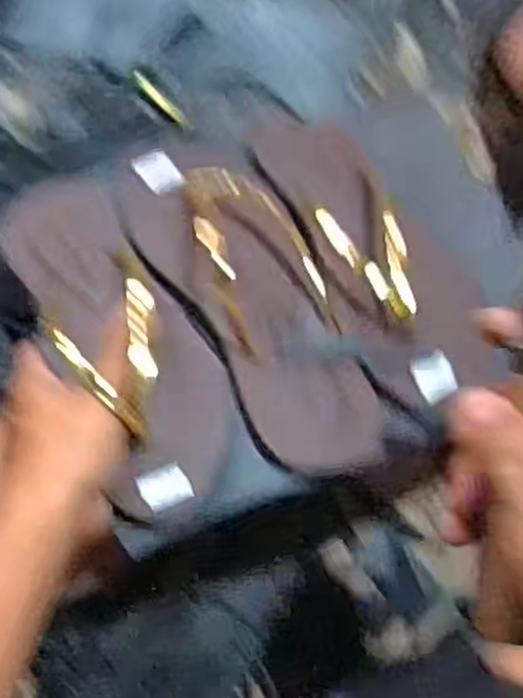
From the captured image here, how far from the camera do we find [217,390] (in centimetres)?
43.5

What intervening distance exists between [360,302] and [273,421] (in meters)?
0.094

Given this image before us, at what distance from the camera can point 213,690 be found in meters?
0.561

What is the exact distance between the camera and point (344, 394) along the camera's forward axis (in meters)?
0.451

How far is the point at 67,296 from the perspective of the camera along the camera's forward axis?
46.7cm

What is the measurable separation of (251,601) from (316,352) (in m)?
0.222

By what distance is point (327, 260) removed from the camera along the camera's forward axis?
495 millimetres

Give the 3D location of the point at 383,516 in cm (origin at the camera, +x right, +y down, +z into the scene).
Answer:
(8.7, 12.5, 59.4)

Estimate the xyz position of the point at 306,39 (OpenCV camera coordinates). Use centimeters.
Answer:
(2.7, -22.5, 65.5)

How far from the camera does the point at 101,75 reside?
0.606 meters

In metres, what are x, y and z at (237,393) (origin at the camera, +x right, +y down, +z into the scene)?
(-0.014, 0.026, 0.437)

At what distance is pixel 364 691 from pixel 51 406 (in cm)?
34.1

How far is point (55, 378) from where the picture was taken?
418mm

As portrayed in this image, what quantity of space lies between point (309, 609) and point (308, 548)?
46 mm

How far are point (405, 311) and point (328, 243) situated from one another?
2.55 inches

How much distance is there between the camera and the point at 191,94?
62.5cm

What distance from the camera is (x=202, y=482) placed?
420 millimetres
